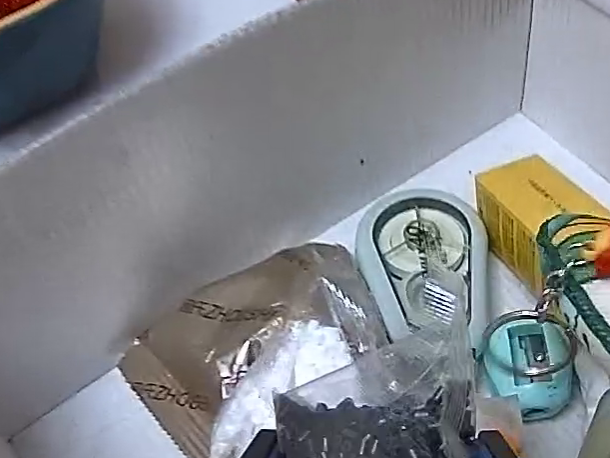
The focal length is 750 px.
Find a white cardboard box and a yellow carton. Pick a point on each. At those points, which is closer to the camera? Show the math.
White cardboard box: at (511, 38), depth ≈ 31.5 cm
Yellow carton: at (527, 192), depth ≈ 27.8 cm
Compare the depths: 27.8 < 31.5
Closer to the camera: yellow carton
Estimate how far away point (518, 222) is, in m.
0.268
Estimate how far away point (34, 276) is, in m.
0.230
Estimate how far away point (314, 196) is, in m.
0.300
